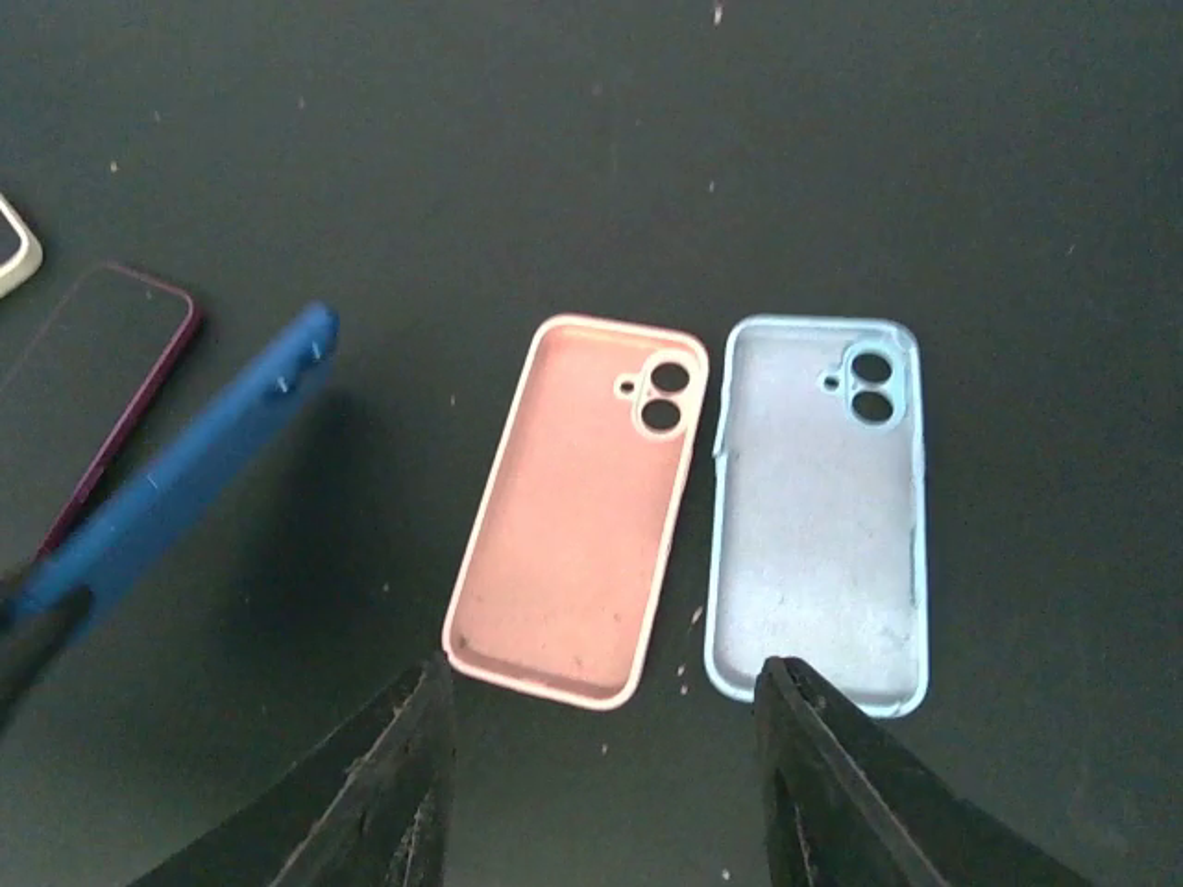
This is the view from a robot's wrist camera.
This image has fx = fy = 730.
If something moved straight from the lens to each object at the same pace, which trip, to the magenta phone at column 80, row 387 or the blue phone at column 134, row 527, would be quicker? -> the blue phone
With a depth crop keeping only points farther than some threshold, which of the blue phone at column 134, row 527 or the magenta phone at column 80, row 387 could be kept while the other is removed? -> the magenta phone
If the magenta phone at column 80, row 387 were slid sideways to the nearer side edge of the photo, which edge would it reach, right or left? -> left
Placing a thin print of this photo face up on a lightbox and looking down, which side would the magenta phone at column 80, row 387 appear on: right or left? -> left
